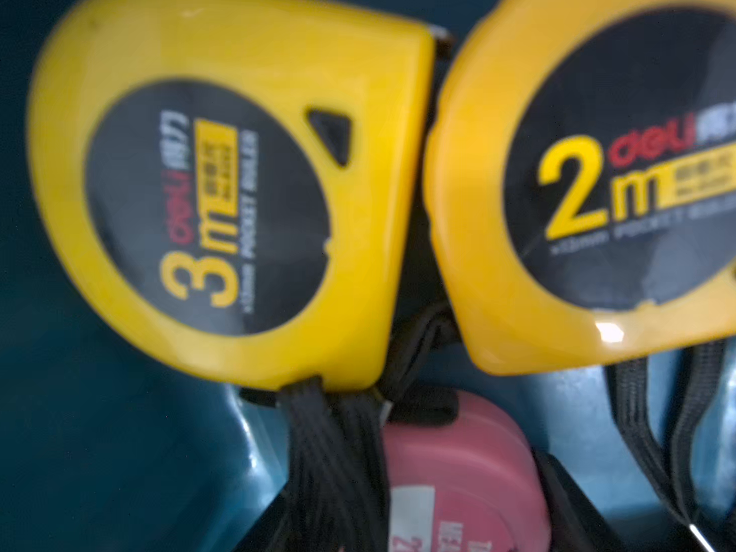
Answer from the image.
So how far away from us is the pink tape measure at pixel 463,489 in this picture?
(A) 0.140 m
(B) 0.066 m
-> (B) 0.066 m
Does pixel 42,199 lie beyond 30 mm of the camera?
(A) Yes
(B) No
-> (A) Yes
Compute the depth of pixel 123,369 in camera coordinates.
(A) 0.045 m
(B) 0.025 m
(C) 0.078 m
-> (C) 0.078 m
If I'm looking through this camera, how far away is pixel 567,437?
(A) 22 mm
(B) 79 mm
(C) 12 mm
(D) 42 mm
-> (B) 79 mm
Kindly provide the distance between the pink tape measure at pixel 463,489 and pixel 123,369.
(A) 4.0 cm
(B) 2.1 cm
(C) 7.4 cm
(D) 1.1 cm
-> (C) 7.4 cm
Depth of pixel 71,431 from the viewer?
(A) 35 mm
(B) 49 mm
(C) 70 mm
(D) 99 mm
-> (C) 70 mm
